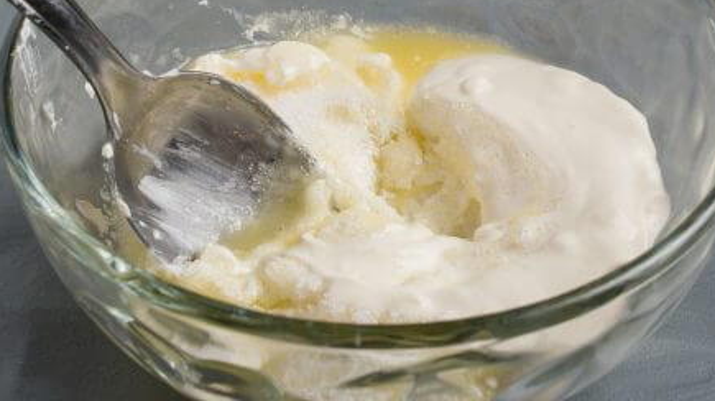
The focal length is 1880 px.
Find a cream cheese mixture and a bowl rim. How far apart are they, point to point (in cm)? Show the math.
Cream cheese mixture: pixel (436, 181), depth ≈ 45.1 cm
Bowl rim: pixel (388, 331), depth ≈ 36.6 cm
Offset in the image plane ≈ 2.7 cm
Depth offset = 45.1 − 36.6 = 8.5 cm
Straight-line distance = √(offset in the image plane² + depth offset²) = √(2.7² + 8.5²) = 8.9 cm
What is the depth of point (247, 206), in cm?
44.3
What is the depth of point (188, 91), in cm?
44.8
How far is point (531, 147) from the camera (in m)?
0.44
